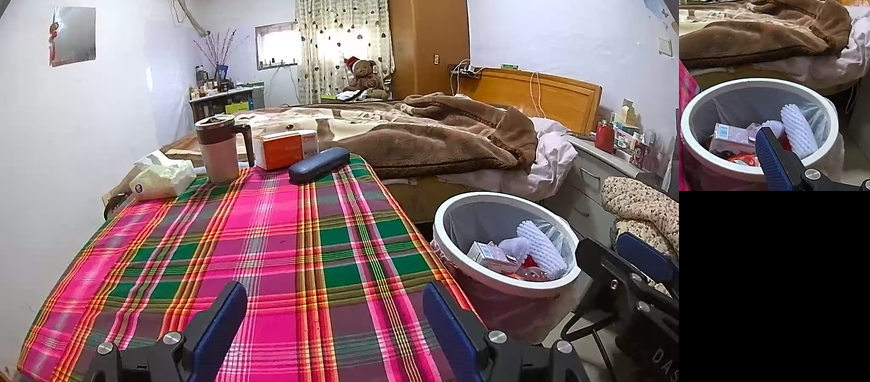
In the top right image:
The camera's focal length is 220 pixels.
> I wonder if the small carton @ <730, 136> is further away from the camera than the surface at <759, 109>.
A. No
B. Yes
A
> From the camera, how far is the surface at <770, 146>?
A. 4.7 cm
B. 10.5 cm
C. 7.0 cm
B
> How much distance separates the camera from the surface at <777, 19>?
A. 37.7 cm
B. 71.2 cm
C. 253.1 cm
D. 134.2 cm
D
